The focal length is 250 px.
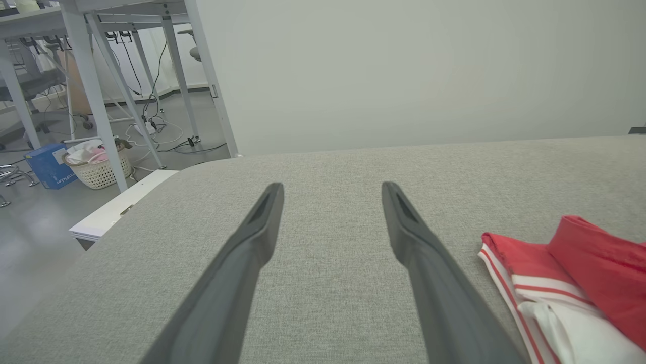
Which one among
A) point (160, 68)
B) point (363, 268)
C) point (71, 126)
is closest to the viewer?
point (363, 268)

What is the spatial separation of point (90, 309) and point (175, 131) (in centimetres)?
189.0

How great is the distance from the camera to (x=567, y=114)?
0.625m

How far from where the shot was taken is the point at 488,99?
2.053 feet

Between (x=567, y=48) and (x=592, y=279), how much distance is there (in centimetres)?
64.9

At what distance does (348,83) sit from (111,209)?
2.616 ft

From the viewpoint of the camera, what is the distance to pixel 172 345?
0.161 ft

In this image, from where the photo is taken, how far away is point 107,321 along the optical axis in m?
0.221

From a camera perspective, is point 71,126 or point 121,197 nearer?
point 121,197

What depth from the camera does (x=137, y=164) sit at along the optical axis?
1.415 m

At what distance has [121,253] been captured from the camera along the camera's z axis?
0.981ft

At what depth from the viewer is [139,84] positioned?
2.360 m

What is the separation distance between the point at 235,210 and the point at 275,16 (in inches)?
18.97

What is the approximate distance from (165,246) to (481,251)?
0.347 m

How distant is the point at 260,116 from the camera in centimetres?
71.4

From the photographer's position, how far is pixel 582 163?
359mm

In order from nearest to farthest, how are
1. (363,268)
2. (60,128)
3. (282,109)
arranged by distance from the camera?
1. (363,268)
2. (282,109)
3. (60,128)

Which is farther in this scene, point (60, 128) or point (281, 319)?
point (60, 128)

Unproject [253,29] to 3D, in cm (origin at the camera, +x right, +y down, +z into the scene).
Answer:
(-16.6, -35.0, 59.1)

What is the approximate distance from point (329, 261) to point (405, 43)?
1.797 ft

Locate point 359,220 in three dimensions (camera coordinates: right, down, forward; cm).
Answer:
(4.5, 5.5, 29.3)

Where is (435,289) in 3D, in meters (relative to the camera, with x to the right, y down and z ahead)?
(0.030, 0.030, 0.063)
